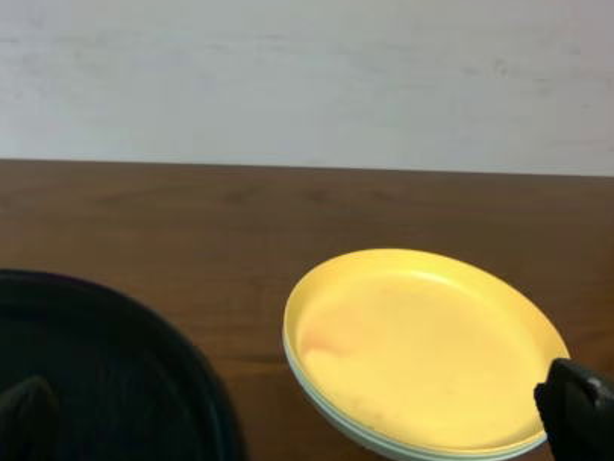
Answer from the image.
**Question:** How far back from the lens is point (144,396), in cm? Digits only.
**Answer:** 29.4

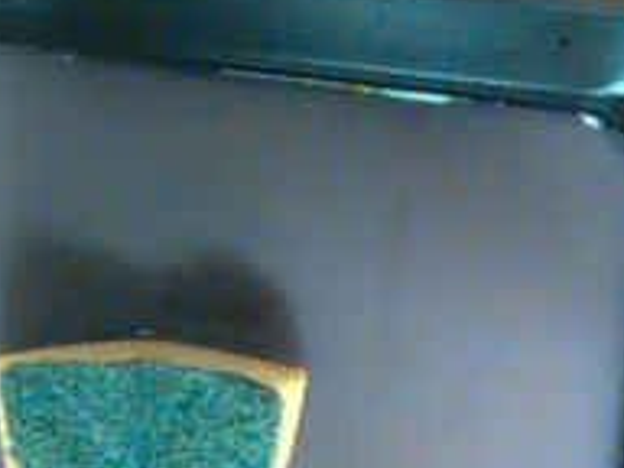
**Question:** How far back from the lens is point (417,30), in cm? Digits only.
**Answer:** 19.2

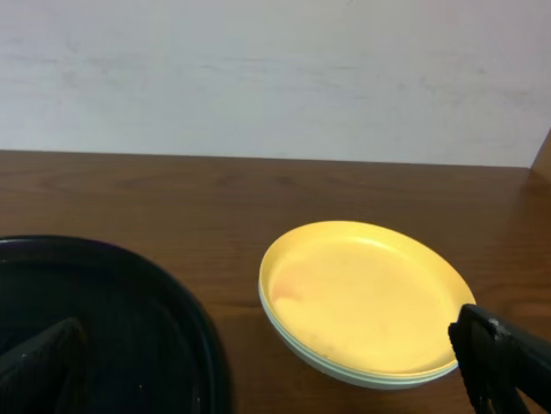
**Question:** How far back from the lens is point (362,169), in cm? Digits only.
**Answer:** 64.2

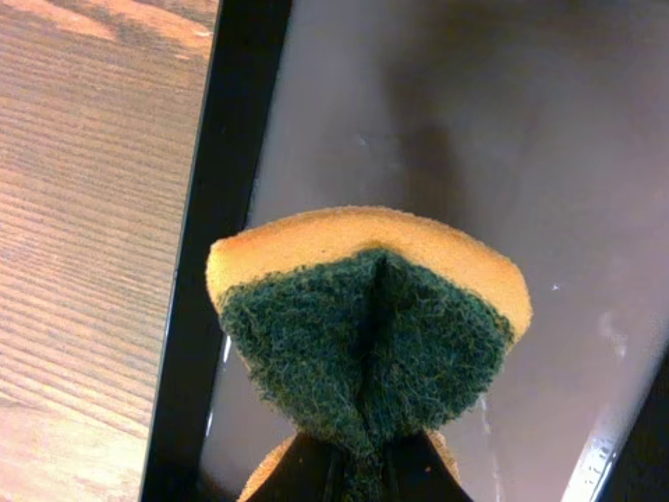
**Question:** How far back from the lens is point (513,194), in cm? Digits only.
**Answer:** 16.6

